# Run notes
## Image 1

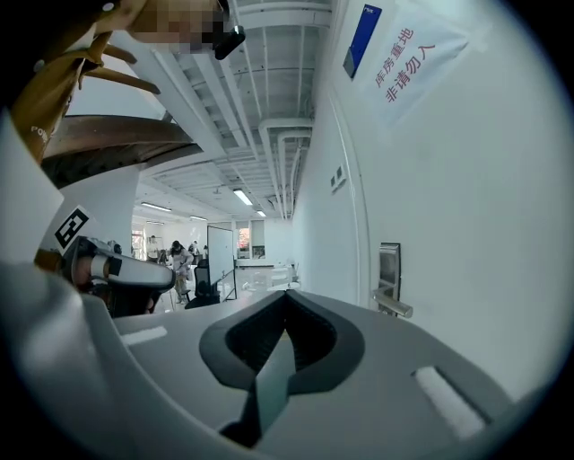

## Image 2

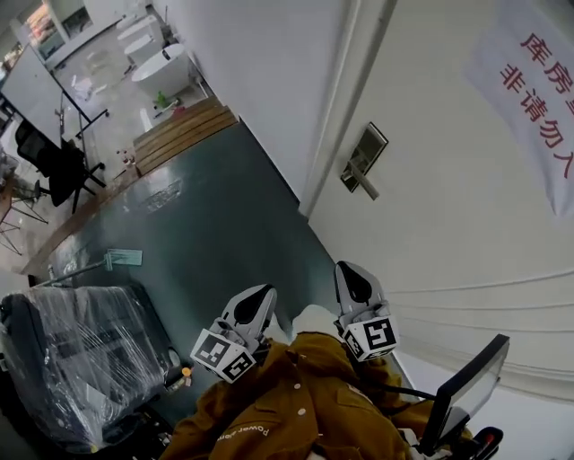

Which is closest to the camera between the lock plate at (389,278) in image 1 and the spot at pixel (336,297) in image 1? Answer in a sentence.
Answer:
The nearer to the camera, of the lock plate at (389,278) in image 1 and the spot at pixel (336,297) in image 1, is the lock plate at (389,278) in image 1.
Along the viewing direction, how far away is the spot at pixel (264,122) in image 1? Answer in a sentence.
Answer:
As far as I can tell, the spot at pixel (264,122) in image 1 is 107.7 cm from the camera.
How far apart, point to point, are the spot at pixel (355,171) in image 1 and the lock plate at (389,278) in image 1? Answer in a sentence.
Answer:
distance from the spot at pixel (355,171) in image 1 to the lock plate at (389,278) in image 1 is roughly 39.7 cm
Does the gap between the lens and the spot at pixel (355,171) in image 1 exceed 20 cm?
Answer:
yep
